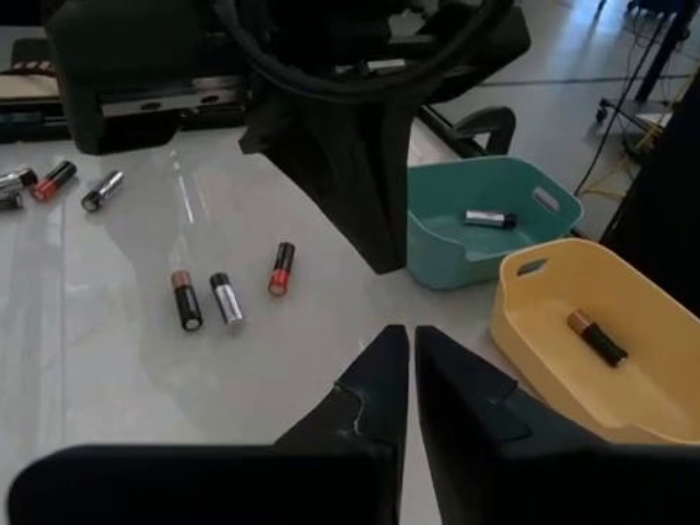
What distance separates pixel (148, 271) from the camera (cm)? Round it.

36 centimeters

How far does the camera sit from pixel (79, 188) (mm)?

431 millimeters

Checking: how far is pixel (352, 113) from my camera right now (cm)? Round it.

17 centimeters

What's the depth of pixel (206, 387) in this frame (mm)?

292 millimeters

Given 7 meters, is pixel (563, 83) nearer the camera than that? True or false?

true

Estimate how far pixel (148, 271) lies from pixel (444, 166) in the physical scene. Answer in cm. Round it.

26 centimeters

